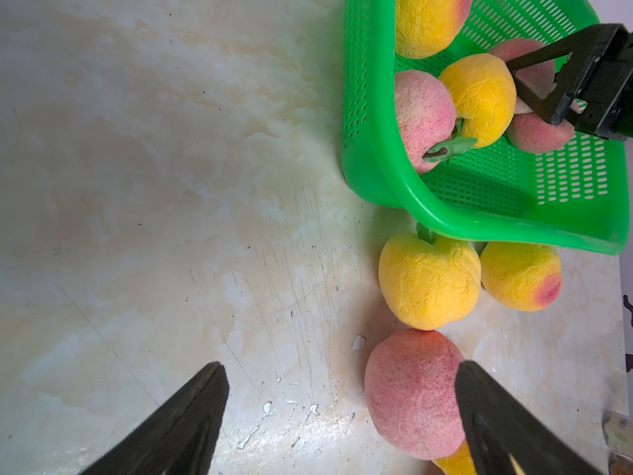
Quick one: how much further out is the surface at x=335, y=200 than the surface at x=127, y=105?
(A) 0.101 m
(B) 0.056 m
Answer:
B
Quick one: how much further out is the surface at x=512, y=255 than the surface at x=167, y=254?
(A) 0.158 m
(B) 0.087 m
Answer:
B
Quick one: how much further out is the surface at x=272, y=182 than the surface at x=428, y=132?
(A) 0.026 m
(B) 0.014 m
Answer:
A
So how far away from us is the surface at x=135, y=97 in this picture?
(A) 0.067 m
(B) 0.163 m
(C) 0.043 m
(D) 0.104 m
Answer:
B
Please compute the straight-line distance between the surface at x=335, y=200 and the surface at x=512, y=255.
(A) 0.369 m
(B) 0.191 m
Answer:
B
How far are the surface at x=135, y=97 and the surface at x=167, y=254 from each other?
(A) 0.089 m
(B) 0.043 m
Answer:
A
